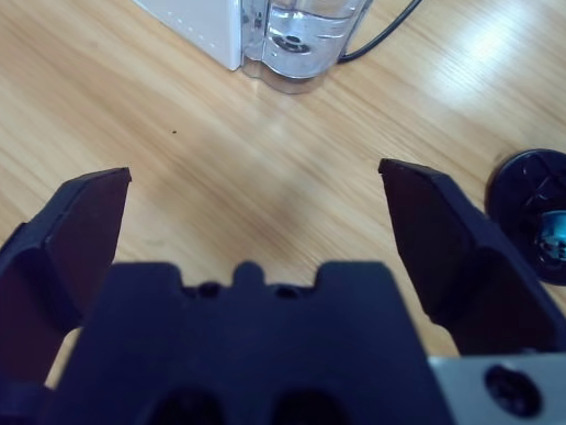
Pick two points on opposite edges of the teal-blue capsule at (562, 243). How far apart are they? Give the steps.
True span ~ 3.5 cm
Endpoints: (562, 211), (562, 261)
Span in the image = 261 - 211 = 50 px
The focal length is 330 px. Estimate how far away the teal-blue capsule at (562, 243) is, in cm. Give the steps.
Distance = focal length * true span / span in the image = 330 * 3.5 / 50 = 23.1 cm
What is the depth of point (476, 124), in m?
0.280
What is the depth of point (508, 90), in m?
0.289
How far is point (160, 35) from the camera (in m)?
0.294
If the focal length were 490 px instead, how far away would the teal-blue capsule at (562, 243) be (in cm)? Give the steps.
Distance = focal length * true span / span in the image = 490 * 3.5 / 50 = 34.3 cm
